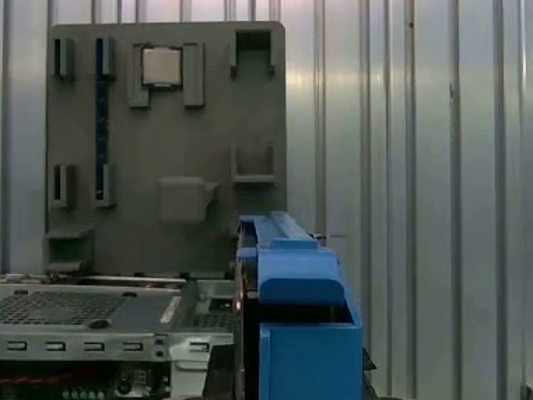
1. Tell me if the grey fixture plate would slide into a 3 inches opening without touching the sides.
no
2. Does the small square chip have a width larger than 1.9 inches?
no
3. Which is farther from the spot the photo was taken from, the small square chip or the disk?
the small square chip
